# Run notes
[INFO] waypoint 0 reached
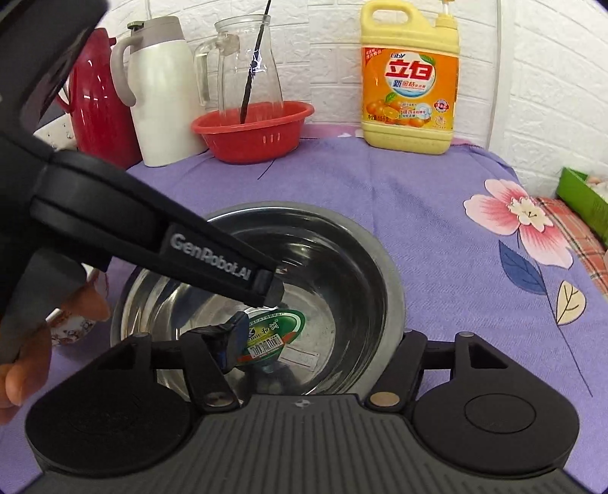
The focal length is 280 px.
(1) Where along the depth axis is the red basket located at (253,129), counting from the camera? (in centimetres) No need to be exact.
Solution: 33 centimetres from the camera.
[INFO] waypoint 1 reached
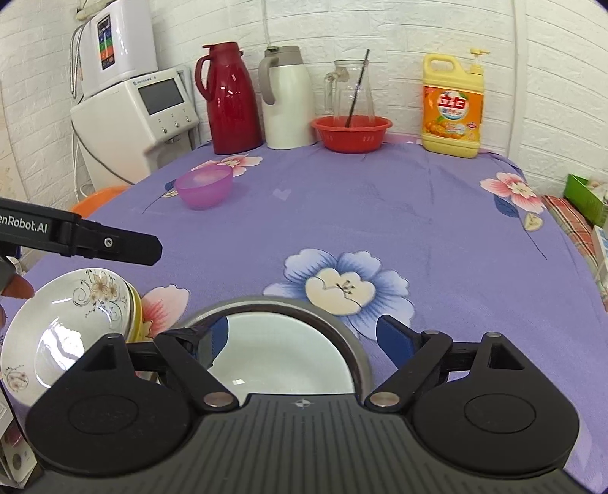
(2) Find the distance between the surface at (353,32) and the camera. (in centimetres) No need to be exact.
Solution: Somewhere near 56 centimetres.
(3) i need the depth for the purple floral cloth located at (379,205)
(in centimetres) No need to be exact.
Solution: 39 centimetres or so.
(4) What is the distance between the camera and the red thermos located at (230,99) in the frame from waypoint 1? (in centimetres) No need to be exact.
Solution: Estimated at 62 centimetres.
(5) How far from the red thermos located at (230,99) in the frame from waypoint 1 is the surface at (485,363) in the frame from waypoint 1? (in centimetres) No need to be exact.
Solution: Roughly 72 centimetres in a straight line.
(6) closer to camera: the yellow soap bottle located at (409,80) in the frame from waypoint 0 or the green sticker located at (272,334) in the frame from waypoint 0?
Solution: It's the green sticker.
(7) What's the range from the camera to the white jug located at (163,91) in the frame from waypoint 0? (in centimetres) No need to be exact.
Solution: Depth: 35 centimetres.
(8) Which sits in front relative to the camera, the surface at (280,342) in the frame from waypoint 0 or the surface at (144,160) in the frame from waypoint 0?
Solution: The surface at (280,342) in the frame from waypoint 0 sits closer.
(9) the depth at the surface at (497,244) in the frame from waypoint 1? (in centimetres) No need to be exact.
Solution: 29 centimetres or so.
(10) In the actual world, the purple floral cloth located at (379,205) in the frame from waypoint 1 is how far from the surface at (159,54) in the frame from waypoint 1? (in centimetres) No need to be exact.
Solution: Just about 93 centimetres.
